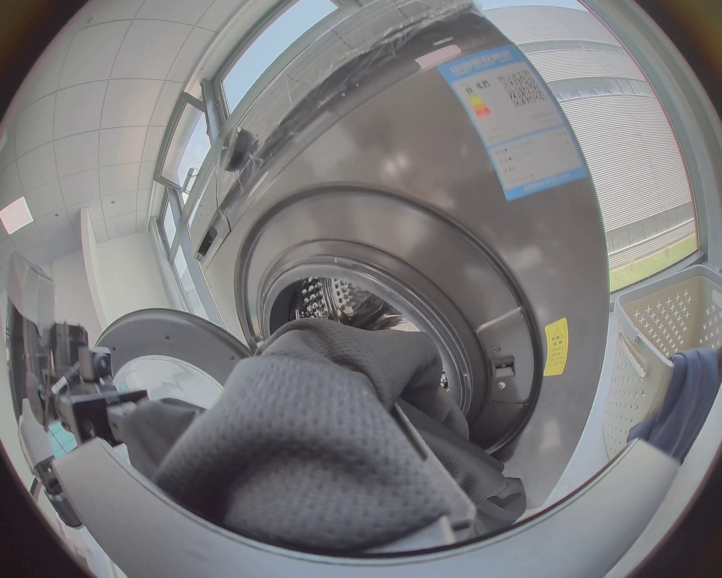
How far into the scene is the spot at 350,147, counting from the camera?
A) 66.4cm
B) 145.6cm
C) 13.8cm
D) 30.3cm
C) 13.8cm
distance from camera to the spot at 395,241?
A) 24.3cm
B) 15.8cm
B) 15.8cm
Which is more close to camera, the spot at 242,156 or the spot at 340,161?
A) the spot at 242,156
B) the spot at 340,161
B) the spot at 340,161
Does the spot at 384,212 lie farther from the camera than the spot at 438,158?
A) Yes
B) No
A) Yes
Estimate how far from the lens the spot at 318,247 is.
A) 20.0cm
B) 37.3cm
A) 20.0cm
